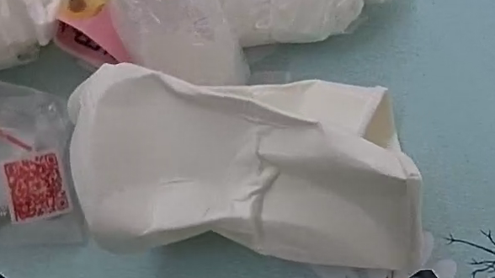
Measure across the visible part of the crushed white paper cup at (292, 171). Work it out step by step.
Real span ≈ 8.3 cm
Edges: (69, 151), (421, 184)
Span in pixels = sqrt((421 - 69)^2 + (184 - 151)^2) = 354 px
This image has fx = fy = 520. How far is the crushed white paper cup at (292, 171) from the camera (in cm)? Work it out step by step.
Depth = focal length * real span / span in pixels = 520 * 8.3 / 354 = 12.2 cm
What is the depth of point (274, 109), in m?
0.123
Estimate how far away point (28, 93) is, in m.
0.170
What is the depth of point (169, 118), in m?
0.128
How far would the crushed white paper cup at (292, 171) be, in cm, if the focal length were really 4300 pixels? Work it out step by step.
Depth = focal length * real span / span in pixels = 4300 * 8.3 / 354 = 100.8 cm
